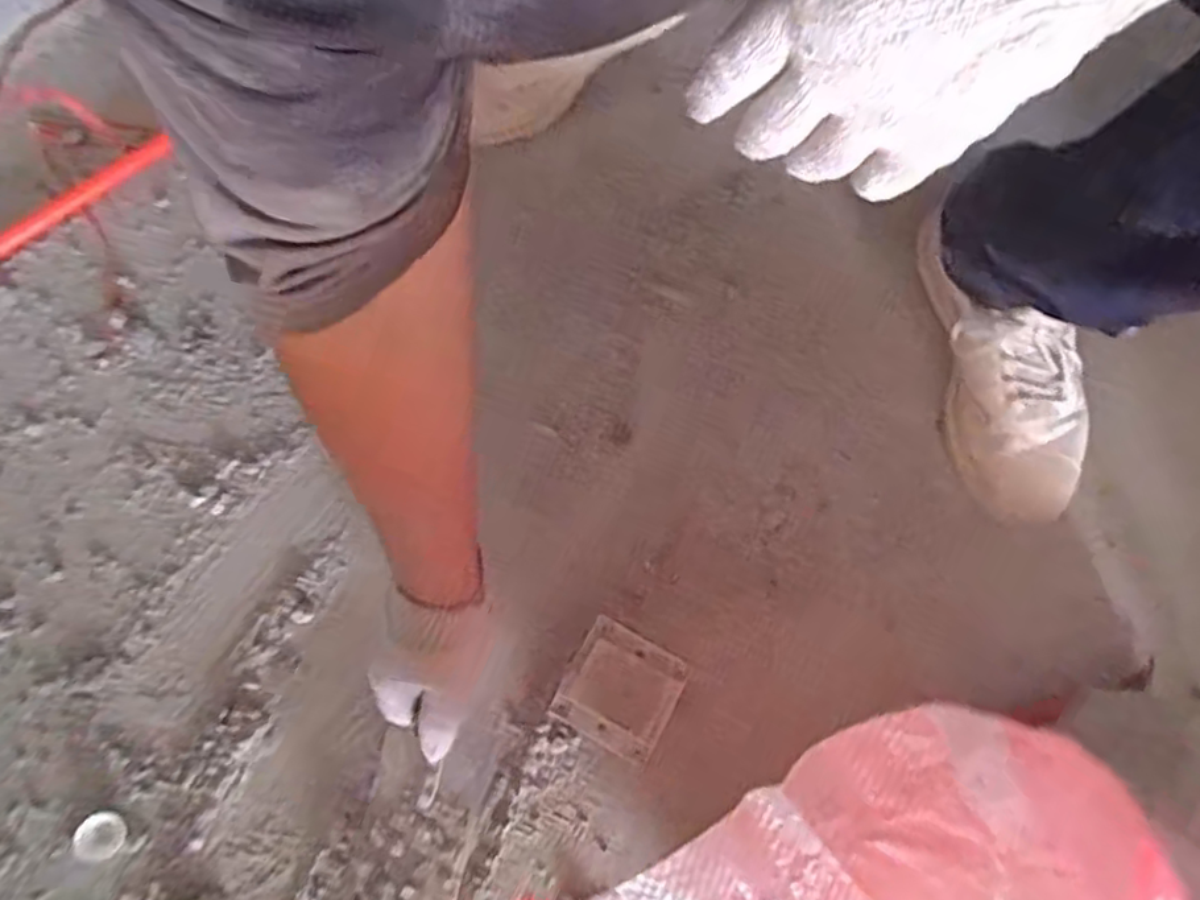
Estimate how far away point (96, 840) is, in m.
0.571
